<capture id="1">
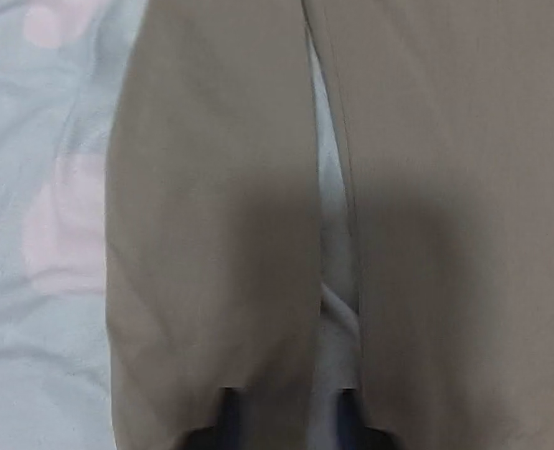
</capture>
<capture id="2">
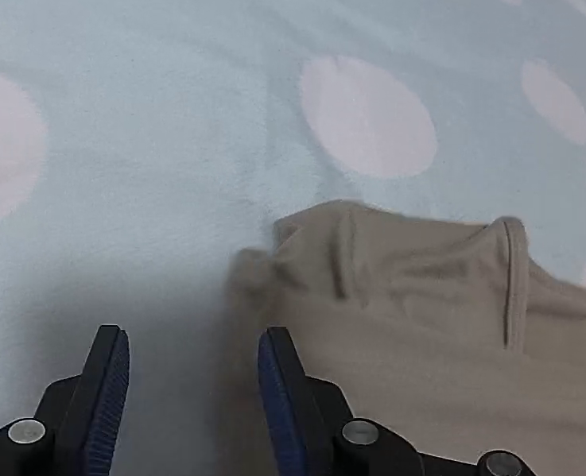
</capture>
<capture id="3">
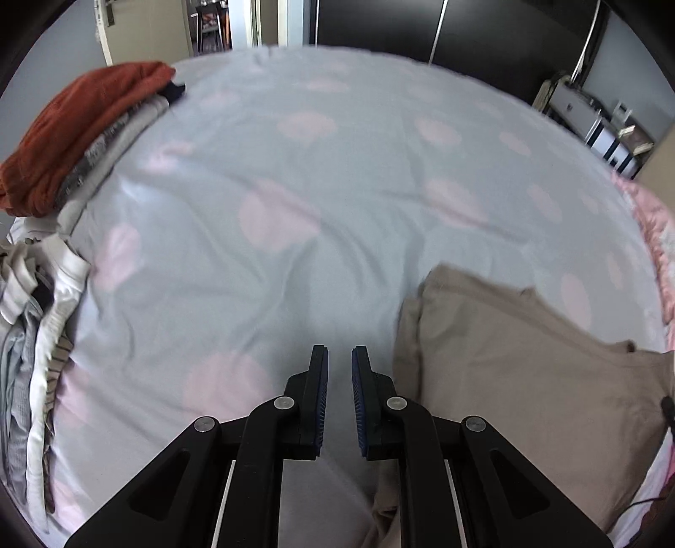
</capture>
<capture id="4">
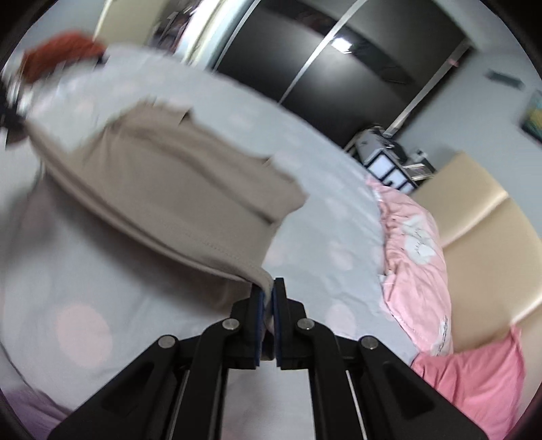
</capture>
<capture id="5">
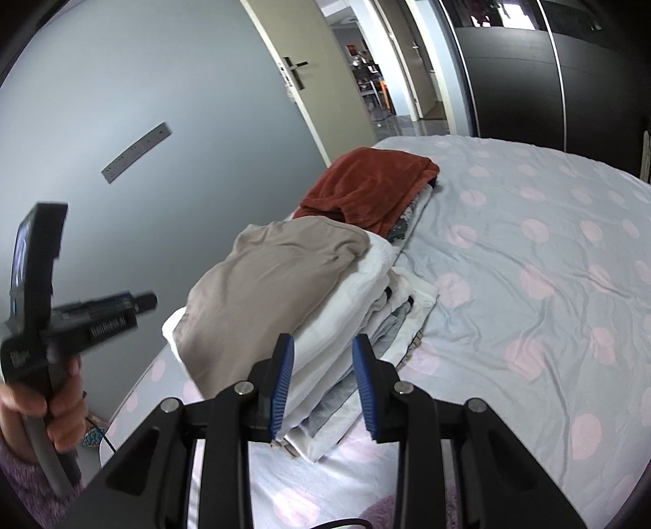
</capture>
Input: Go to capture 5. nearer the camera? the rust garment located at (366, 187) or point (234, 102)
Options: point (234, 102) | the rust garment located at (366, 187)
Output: the rust garment located at (366, 187)
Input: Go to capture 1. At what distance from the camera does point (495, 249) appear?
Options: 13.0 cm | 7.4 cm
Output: 13.0 cm
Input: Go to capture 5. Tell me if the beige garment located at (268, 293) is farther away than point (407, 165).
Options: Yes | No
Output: No
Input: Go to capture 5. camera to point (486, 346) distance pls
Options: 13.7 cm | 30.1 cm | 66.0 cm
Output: 30.1 cm
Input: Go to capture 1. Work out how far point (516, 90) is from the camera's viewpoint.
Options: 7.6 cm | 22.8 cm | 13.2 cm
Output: 13.2 cm
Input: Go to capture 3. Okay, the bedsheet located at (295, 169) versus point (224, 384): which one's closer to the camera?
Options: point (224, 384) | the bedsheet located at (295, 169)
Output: point (224, 384)
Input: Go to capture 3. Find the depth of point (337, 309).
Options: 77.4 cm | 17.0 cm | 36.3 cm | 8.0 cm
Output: 17.0 cm
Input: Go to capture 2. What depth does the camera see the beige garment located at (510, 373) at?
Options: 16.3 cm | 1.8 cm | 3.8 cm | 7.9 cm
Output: 16.3 cm
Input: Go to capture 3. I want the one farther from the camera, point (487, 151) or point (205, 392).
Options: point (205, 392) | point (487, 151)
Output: point (487, 151)
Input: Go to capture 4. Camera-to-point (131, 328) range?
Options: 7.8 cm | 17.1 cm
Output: 17.1 cm
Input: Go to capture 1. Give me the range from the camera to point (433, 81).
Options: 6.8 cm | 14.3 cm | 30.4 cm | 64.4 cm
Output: 14.3 cm
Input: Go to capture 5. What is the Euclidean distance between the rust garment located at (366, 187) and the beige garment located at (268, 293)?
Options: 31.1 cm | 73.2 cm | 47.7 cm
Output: 31.1 cm
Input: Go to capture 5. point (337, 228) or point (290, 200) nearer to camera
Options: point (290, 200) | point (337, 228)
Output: point (337, 228)
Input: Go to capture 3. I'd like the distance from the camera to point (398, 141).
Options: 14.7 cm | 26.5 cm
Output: 26.5 cm
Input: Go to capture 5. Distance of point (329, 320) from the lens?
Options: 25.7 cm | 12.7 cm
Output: 25.7 cm
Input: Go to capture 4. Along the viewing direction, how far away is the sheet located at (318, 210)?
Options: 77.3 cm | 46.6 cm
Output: 46.6 cm
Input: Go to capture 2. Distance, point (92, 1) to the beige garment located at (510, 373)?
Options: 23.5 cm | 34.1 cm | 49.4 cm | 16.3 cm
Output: 23.5 cm
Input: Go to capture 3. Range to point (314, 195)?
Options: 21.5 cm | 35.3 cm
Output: 21.5 cm
